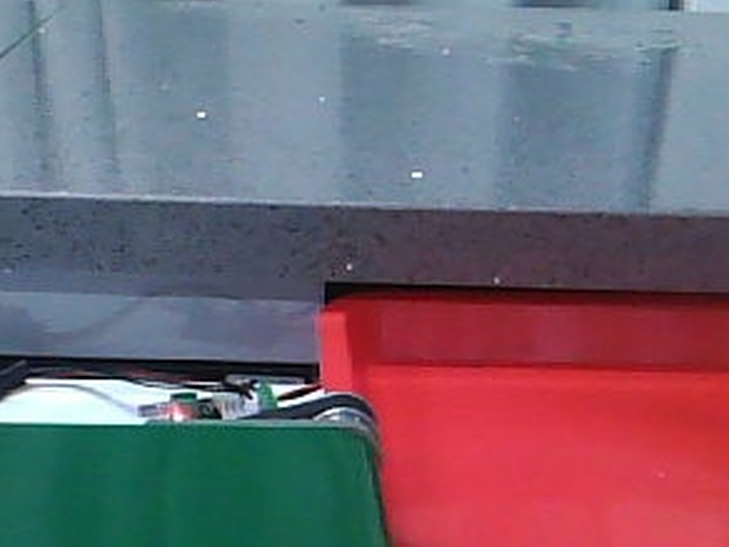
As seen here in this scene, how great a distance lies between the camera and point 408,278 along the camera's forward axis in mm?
578

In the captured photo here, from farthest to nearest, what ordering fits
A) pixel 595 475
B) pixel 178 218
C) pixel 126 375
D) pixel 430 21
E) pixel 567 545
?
pixel 430 21
pixel 126 375
pixel 178 218
pixel 595 475
pixel 567 545

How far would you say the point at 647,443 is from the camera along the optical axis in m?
0.55

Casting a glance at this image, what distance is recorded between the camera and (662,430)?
1.846ft

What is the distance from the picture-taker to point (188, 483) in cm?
37.3

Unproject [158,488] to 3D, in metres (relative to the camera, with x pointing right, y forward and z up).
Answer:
(-0.063, 0.369, -0.066)

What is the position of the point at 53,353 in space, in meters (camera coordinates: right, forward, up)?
(-0.155, 0.602, -0.040)

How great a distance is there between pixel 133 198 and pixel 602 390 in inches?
9.45

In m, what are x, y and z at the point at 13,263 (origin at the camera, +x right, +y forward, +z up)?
(-0.163, 0.564, 0.005)

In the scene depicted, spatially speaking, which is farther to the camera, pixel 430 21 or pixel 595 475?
pixel 430 21

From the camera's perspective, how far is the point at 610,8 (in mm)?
1211

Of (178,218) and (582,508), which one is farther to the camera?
(178,218)

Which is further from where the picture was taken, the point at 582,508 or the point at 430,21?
the point at 430,21

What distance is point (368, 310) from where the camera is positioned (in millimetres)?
587

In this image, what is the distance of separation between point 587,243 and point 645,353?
2.66 inches

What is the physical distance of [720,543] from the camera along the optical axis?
0.48 m

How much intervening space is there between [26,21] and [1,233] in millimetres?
458

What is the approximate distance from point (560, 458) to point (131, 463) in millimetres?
220

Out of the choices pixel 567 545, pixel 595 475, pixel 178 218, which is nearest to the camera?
pixel 567 545

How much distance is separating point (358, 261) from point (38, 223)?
0.15 m

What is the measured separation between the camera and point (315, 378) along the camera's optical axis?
612 mm

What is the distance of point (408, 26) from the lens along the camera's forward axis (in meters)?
1.02

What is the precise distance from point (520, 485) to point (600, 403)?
0.294ft
